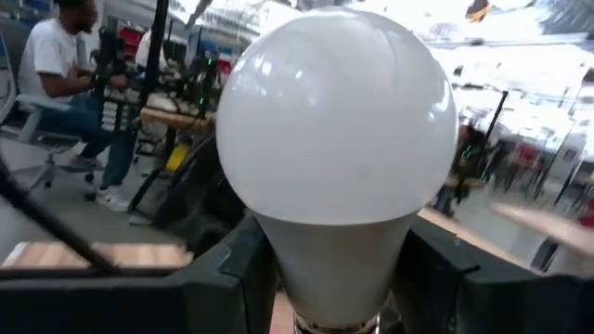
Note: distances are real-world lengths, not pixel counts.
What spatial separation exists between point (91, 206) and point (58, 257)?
1.400 m

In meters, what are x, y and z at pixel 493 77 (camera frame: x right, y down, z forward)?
(2.442, -1.106, 3.732)

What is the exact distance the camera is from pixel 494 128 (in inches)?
143.97

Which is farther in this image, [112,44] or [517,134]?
[517,134]

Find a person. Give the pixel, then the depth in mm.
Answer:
(65, 56), 1627 mm

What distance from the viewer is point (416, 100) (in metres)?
0.059

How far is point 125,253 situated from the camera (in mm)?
659

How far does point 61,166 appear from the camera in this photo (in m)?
1.834

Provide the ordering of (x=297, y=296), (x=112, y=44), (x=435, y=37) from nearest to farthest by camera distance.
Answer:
1. (x=297, y=296)
2. (x=112, y=44)
3. (x=435, y=37)

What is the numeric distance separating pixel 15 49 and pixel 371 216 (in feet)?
7.755

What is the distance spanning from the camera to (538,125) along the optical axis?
11.342 feet

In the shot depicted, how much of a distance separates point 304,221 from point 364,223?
1.2 cm

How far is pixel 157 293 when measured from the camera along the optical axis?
0.035 meters

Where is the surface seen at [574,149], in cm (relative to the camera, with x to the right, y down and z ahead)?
(305.1, -18.4, 330.6)

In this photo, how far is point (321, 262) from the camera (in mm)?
70

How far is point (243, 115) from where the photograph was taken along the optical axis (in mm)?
62

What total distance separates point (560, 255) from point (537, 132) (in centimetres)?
196.2

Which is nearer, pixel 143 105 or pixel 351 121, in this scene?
pixel 351 121
